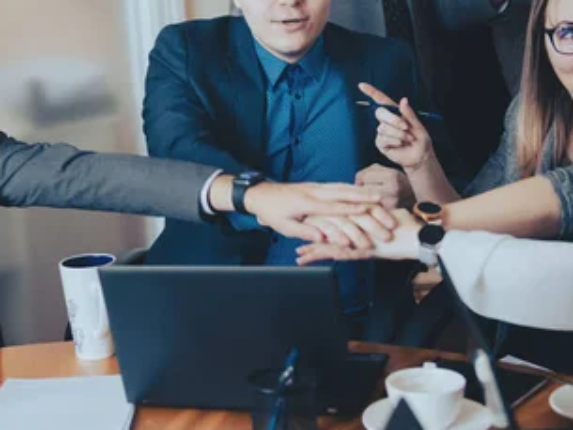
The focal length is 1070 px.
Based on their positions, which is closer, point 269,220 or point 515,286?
point 515,286

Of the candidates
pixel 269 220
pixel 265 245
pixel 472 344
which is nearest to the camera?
pixel 472 344

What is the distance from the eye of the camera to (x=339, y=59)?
242cm

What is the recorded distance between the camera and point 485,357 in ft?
3.08

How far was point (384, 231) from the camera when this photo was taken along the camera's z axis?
181 cm

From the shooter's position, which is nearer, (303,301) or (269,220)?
(303,301)

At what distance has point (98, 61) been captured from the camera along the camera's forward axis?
3.05 m

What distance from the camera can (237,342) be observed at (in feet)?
4.41

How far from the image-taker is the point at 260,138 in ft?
7.83

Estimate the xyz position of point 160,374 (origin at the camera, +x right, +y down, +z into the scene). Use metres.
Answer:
(-0.17, 0.21, 1.41)

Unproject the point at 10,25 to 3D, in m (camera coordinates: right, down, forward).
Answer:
(-0.74, -0.51, 2.81)

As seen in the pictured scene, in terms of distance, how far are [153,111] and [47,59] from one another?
0.65 metres

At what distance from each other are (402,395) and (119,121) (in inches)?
78.3

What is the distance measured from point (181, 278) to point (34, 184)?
0.88 m

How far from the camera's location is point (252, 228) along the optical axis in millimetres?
2124

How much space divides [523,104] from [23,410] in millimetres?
1204

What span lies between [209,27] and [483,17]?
92cm

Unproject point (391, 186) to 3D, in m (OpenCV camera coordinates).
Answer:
(0.21, -0.06, 2.23)

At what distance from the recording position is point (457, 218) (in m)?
1.97

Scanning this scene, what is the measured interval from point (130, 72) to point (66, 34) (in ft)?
0.80

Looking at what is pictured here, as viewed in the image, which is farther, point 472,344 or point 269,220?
point 269,220

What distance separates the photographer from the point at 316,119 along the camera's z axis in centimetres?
239

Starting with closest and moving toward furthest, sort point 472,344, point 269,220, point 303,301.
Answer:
point 472,344, point 303,301, point 269,220
